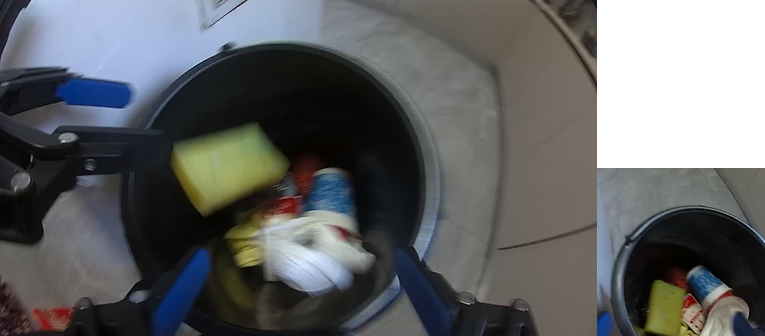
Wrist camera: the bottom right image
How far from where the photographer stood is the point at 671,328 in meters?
0.270

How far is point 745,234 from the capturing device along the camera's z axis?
240 millimetres

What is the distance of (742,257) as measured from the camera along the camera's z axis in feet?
0.887

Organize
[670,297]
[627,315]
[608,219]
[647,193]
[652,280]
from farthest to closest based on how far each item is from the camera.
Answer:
1. [647,193]
2. [608,219]
3. [652,280]
4. [670,297]
5. [627,315]

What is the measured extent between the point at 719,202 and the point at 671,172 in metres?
0.499

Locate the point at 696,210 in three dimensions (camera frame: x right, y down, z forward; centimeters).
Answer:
(2.3, -6.1, 22.9)

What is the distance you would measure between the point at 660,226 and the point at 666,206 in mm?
950

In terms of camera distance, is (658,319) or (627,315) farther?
(658,319)

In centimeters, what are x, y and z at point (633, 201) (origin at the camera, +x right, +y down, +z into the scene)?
(-33.5, -37.2, 108.3)

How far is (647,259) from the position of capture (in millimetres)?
257

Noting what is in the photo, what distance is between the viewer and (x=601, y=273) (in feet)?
1.582

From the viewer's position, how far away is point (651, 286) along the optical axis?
13.26 inches

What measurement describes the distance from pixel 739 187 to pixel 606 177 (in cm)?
110.6

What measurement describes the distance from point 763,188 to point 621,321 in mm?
1153

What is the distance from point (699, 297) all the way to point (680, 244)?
0.113 meters

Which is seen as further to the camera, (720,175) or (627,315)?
(720,175)

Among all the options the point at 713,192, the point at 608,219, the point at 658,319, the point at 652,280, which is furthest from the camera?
the point at 713,192

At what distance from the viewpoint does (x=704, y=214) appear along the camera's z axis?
23.5cm

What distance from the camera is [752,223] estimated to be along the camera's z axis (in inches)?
45.85

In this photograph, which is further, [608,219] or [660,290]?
[608,219]

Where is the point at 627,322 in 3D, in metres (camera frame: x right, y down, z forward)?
(-0.053, 0.071, 0.144)

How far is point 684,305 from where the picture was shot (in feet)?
1.036

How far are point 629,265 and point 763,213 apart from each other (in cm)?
109.2
